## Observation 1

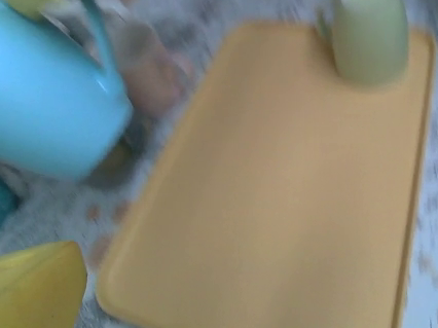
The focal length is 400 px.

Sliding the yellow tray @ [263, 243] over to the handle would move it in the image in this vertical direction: up.
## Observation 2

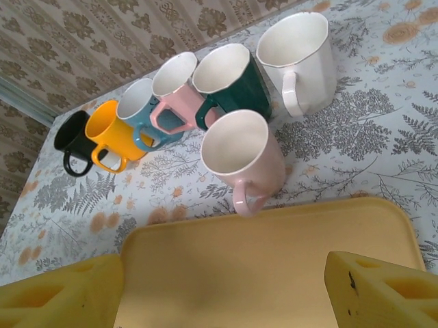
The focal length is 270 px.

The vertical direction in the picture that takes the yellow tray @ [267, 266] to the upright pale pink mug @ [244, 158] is up.
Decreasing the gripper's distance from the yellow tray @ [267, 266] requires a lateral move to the right.
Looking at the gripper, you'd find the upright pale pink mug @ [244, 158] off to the right in this shot.
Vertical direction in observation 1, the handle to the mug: up.
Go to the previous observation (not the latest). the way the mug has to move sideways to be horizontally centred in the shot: left.
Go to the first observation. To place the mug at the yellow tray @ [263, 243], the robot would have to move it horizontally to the left in the image.
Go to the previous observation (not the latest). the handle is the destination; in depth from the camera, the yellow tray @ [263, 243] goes closer
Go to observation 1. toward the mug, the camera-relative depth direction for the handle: farther
